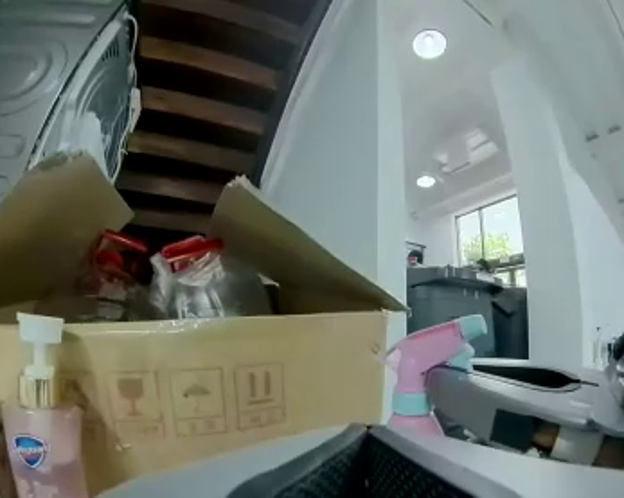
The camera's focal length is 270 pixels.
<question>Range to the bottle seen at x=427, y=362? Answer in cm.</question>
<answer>The bottle seen at x=427, y=362 sits about 16.3 cm away.</answer>
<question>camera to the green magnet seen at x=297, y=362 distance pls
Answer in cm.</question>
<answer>This image doesn't seem to have a green magnet in it.</answer>
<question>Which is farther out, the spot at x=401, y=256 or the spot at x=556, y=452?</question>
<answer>The spot at x=401, y=256 is further.</answer>
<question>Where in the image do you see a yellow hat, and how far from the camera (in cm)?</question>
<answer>I can't answer that: there isn't a yellow hat in the photo.</answer>
